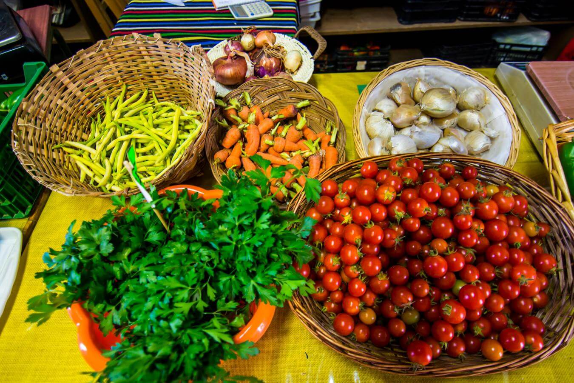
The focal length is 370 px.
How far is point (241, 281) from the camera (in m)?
0.439
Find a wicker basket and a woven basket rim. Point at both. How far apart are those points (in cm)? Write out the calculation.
Wicker basket: pixel (88, 94), depth ≈ 71.4 cm
Woven basket rim: pixel (77, 93), depth ≈ 69.4 cm
Offset in the image plane ≈ 1.0 cm
Depth offset = 71.4 − 69.4 = 2.0 cm
Distance = √(offset in the image plane² + depth offset²) = √(1.0² + 2.0²) = 2.2 cm
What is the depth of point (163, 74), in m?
0.736
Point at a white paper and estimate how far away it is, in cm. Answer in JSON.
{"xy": [459, 85], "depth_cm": 73.9}
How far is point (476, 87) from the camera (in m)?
0.706
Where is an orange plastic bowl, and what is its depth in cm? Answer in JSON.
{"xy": [106, 343], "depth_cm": 47.6}
